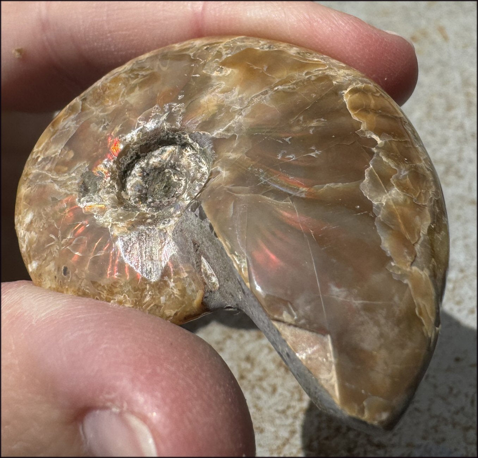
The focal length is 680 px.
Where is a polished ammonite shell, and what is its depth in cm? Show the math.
Location: (250, 211)
Endpoints: (52, 123), (440, 298)
Size in pixels = √((440 - 52)² + (298 - 123)²) = 426 px
Real size ≈ 6.1 cm
Distance = focal length · real size / size in pixels = 680 · 6.1 / 426 = 9.7 cm
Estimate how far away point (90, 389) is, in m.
0.090
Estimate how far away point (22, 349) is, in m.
0.093
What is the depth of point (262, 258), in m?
0.092
